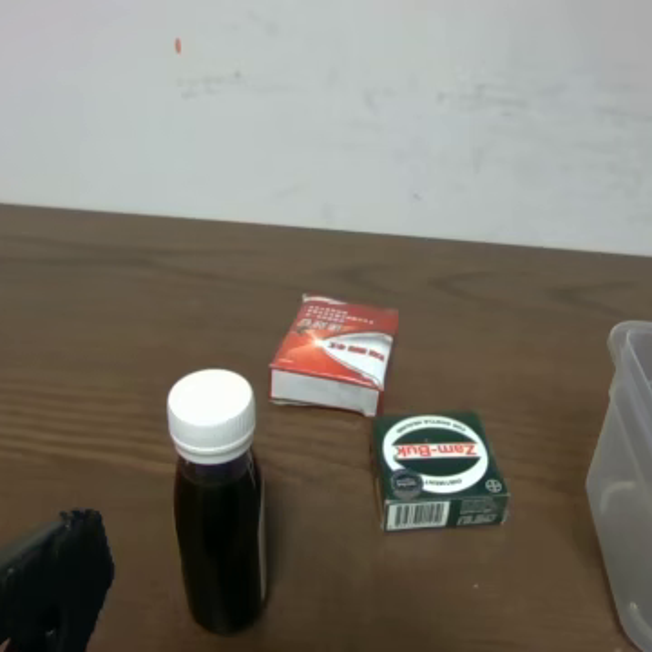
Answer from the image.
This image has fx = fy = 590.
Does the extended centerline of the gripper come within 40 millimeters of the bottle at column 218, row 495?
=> No.
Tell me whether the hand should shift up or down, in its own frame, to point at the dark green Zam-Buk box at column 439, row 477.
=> It's down in the gripper's frame.
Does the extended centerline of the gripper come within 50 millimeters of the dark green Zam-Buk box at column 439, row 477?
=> No.
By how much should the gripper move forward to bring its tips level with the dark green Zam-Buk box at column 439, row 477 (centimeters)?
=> Looks like 16.2 centimeters.
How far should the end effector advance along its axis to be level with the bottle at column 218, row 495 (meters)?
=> 0.089 meters.
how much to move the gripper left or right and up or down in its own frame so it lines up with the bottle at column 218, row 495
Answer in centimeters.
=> Go 5.4 centimeters to the left and 7.2 centimeters down.
